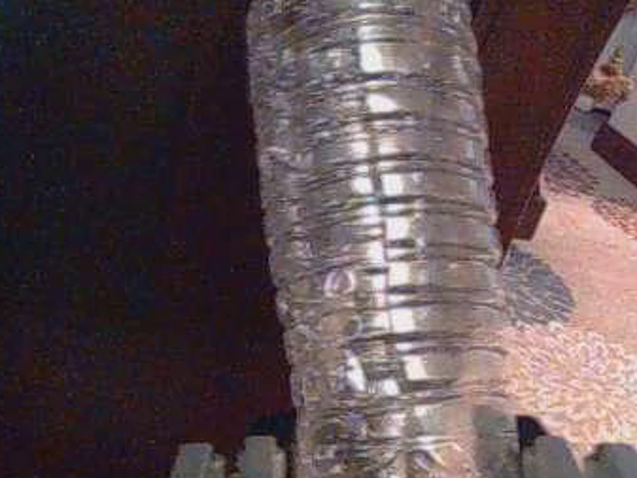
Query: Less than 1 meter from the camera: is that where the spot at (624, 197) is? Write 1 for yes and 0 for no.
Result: 0
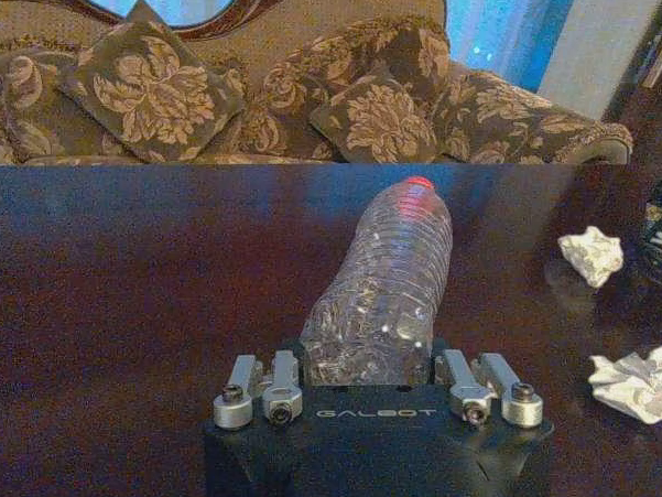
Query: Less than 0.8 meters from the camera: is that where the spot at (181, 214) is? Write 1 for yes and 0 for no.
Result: 1
